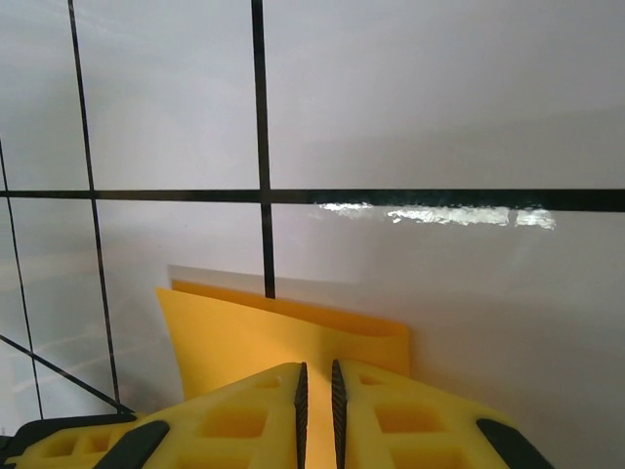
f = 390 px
| point 429,171 range from camera | 8.3 centimetres. |
| point 31,122 observed depth | 19.0 centimetres. |
| point 584,326 depth estimate | 7.1 centimetres. |
| point 591,124 depth | 6.6 centimetres. |
| farther from camera (point 601,99 vs point 27,445) | Point 27,445. |
| estimated 3D distance, point 584,326 to point 27,445 | 17.1 centimetres. |
| distance camera to point 61,38 | 16.2 centimetres. |
